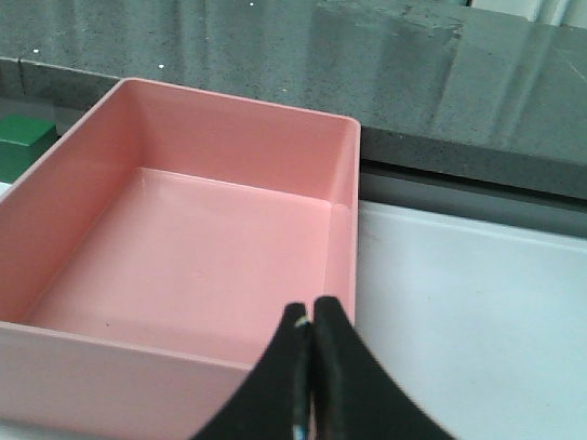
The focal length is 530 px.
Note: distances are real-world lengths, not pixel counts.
How far is the point at column 475, row 296 from the point at column 463, row 117? Tell me briefly.
Roughly 212 mm.
farther from camera: the point at column 282, row 68 or the point at column 475, row 296? Answer in a sentence.
It would be the point at column 282, row 68.
Identify whichever of the point at column 105, row 426 and the point at column 104, row 162 lies farther from the camera. Tell me briefly.
Probably the point at column 104, row 162.
Camera-to-point at column 154, row 317 range? Answer in a sentence.
Its depth is about 418 mm.
Estimate depth: the point at column 465, row 162. Tell me briefly.
552 mm, roughly.
